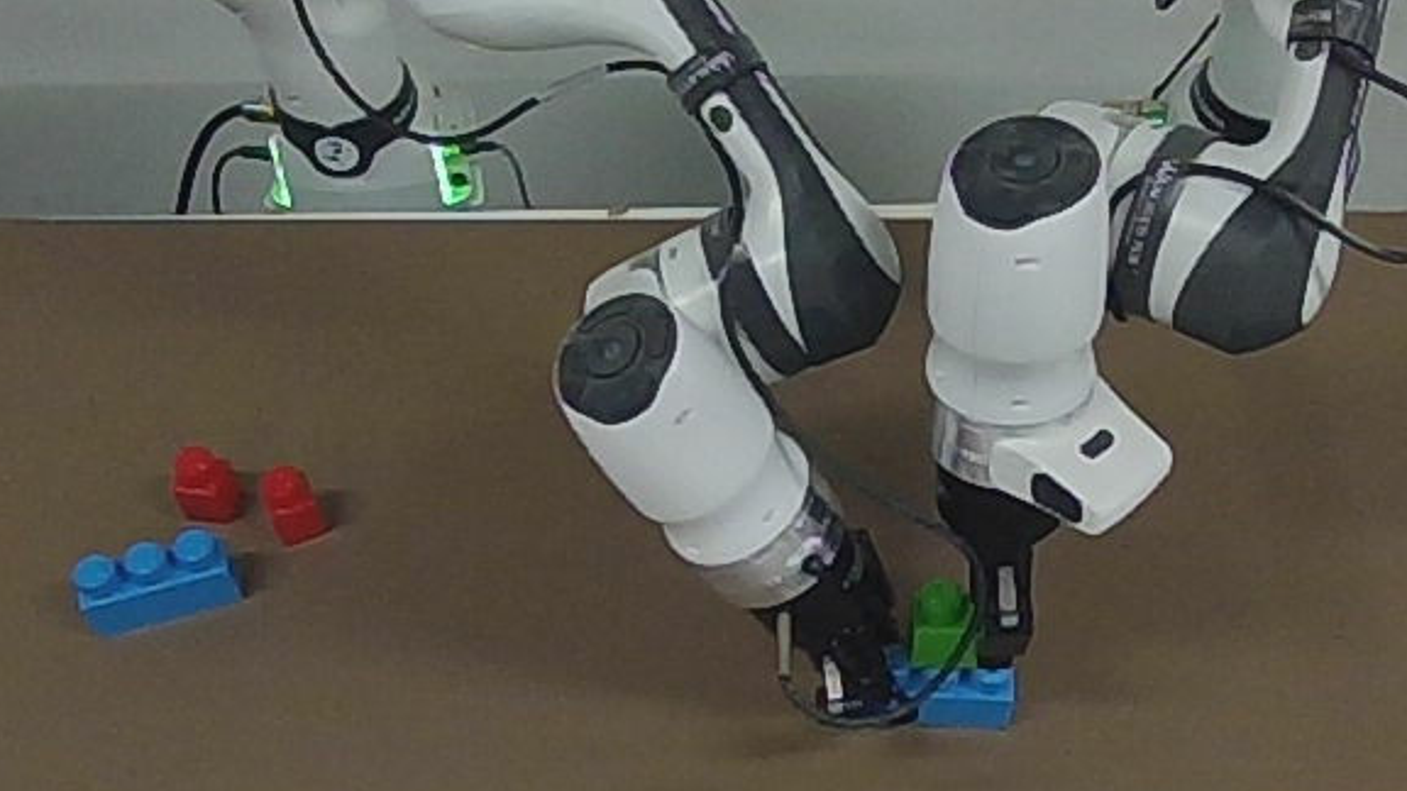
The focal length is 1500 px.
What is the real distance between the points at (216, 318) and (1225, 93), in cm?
85.8
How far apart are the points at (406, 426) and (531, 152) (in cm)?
95.8
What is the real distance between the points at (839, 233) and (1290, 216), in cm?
22.2
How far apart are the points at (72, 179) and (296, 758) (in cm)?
136.8
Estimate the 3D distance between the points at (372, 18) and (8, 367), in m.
0.392
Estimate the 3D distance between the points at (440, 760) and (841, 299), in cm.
40.8
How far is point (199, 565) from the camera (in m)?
0.990
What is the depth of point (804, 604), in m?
0.838
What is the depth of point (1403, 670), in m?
0.998
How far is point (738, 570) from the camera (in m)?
0.801
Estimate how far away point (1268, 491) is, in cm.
108.6
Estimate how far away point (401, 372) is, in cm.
113.6
